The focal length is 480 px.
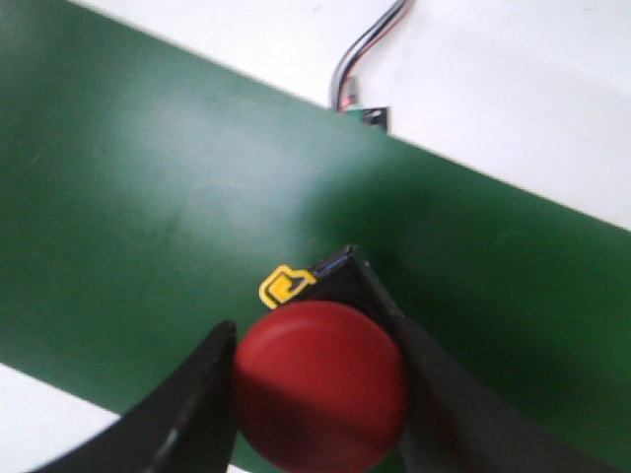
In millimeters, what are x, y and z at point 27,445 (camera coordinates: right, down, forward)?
(-166, 129, 285)

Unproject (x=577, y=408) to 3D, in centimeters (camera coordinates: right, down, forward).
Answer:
(10.4, 7.2, 19.2)

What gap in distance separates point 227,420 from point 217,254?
10.9 centimetres

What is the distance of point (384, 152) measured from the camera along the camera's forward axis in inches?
7.51

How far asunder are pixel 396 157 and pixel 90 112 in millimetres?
125

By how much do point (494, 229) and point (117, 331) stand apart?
15.8cm

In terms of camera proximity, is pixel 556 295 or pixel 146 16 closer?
pixel 556 295

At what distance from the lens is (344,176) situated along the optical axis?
19.3 cm

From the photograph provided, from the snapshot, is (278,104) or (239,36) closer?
(278,104)

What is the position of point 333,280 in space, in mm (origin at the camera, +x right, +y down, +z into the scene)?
(6, 16, 139)

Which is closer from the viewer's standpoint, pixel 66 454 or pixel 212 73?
pixel 66 454

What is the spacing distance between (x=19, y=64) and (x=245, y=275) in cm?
12.7

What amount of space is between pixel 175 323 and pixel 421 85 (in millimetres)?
170

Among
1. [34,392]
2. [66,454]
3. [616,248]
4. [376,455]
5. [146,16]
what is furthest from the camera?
[34,392]

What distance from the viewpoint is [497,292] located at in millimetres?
191

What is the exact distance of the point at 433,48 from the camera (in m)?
0.256

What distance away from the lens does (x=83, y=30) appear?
19.7 cm

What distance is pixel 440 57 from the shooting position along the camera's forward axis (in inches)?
10.06

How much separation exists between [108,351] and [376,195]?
0.420 feet

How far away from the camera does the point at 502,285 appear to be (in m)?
0.191

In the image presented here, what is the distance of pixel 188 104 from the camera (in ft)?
0.641

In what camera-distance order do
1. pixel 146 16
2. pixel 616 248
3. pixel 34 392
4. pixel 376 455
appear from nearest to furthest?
pixel 376 455 → pixel 616 248 → pixel 146 16 → pixel 34 392

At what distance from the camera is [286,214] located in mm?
196
